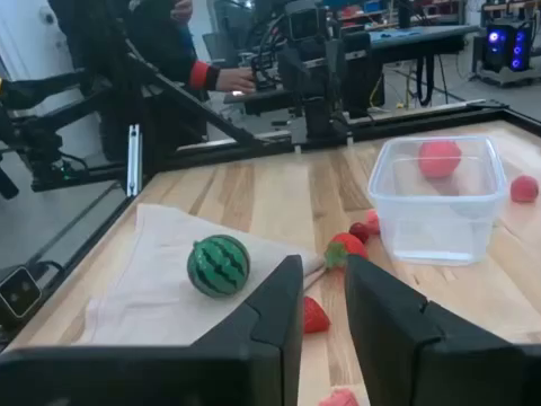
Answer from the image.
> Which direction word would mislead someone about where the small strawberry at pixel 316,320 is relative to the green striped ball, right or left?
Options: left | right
left
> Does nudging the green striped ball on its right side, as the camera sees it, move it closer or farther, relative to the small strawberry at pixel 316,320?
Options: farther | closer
farther
